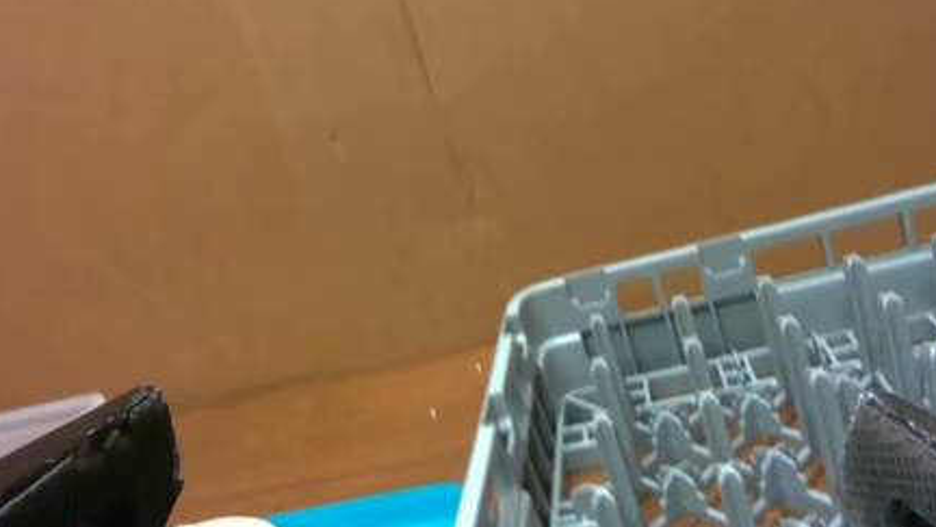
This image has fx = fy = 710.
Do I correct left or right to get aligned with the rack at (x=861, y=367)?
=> right
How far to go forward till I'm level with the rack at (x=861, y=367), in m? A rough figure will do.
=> 0.28 metres
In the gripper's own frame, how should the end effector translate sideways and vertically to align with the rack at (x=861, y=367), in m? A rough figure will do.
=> right: 0.22 metres and down: 0.23 metres
